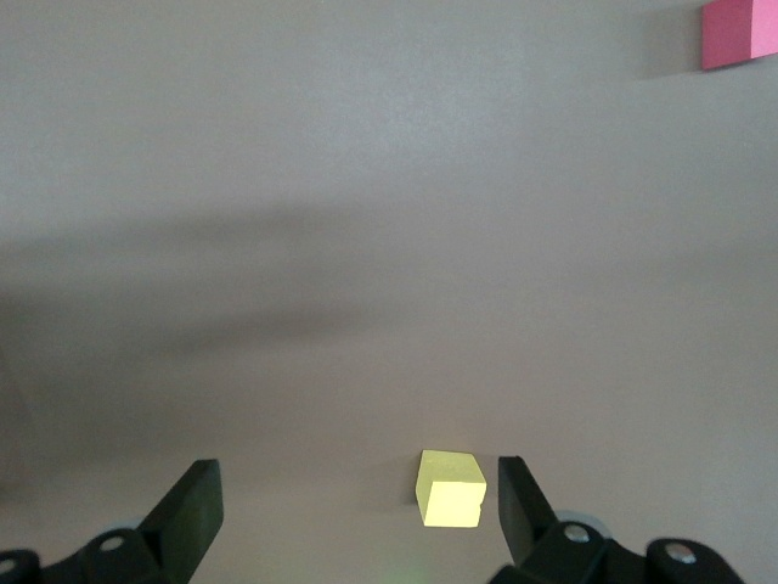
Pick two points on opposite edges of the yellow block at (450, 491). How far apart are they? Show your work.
Actual size ≈ 7.8 cm
Edge pixels: (449, 525), (452, 452)
Size in pixels = √((452 - 449)² + (525 - 452)²) = 73 px
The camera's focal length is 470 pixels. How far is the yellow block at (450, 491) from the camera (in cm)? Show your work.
Depth = focal length × actual size / size in pixels = 470 × 7.8 / 73 = 50.2 cm
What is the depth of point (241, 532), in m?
0.561
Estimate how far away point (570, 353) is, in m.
0.543
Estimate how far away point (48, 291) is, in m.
0.460
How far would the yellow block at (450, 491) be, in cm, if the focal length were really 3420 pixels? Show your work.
Depth = focal length × actual size / size in pixels = 3420 × 7.8 / 73 = 365.4 cm
